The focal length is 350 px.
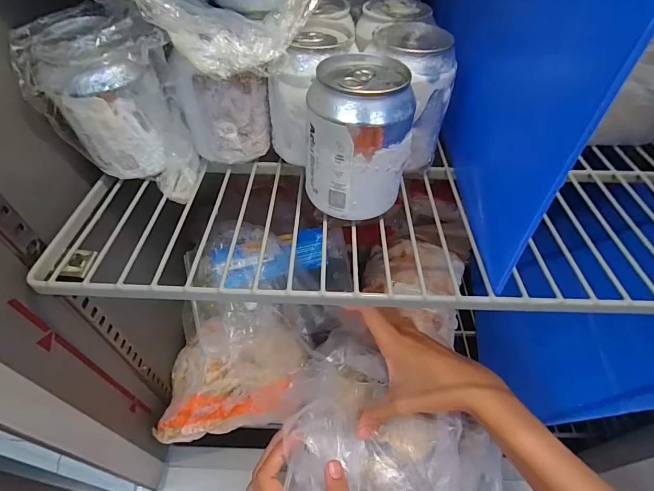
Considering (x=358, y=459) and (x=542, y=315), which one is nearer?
(x=358, y=459)

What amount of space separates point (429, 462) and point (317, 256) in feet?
0.821

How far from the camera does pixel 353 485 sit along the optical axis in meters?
0.331

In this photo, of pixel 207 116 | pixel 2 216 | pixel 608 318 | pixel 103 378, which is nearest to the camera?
pixel 2 216

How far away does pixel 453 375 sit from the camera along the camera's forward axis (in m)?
0.313

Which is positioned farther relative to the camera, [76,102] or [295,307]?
[295,307]

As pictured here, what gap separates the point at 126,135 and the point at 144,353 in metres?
0.289

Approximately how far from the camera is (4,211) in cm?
20.2

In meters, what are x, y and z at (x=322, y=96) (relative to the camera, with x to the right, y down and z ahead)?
(-0.003, -0.084, 0.199)

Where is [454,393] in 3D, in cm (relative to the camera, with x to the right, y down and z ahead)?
(11.2, 13.1, 31.1)

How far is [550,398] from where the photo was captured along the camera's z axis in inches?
14.31

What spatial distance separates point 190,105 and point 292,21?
0.093 meters

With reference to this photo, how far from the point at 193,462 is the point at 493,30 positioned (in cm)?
54.6

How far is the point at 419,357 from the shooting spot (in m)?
0.326

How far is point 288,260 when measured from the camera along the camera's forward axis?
45.0cm

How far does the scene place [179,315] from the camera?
0.462 meters

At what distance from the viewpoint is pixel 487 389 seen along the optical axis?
304mm

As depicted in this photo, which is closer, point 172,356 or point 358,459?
point 358,459

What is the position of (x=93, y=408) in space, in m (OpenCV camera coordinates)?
(-0.193, 0.135, 0.293)

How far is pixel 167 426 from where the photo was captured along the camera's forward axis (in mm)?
373

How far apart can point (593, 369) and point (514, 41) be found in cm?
30.4

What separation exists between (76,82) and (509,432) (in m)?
0.395

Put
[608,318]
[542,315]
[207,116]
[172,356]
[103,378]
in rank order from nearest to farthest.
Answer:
[207,116], [103,378], [608,318], [542,315], [172,356]
